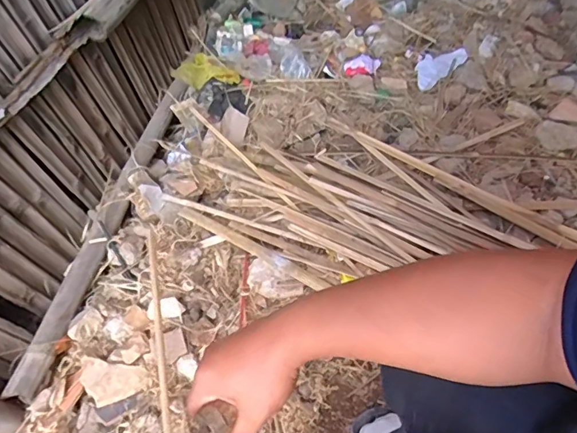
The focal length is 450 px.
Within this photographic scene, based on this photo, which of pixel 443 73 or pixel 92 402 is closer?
pixel 92 402

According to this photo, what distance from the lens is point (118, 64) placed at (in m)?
1.09

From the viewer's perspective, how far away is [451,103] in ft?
3.72

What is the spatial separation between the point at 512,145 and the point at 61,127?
95.5 centimetres

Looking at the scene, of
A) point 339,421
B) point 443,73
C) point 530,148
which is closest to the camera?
point 339,421

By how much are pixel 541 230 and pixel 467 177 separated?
199mm

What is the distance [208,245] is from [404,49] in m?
0.80

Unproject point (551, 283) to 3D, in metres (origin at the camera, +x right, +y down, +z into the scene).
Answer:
(0.187, 0.048, 0.300)

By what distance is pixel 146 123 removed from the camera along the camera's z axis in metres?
1.19

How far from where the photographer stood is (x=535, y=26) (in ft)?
4.07

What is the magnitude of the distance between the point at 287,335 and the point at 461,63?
43.98 inches

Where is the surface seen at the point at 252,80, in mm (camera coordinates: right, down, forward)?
(-96, -380, 1278)

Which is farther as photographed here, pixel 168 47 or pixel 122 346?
pixel 168 47

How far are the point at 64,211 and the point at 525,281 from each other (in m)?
0.87

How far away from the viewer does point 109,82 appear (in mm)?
1052

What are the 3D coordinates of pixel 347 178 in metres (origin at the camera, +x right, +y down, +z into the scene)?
(0.129, -0.082, 0.957)

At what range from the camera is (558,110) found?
996mm

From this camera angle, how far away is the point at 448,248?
84.4 centimetres

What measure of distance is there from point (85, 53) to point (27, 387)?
64.0 centimetres

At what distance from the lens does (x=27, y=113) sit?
0.84 meters

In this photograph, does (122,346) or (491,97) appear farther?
(491,97)

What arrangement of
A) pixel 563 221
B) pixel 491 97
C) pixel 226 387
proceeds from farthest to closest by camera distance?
pixel 491 97
pixel 563 221
pixel 226 387

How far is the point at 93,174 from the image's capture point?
99.5 cm
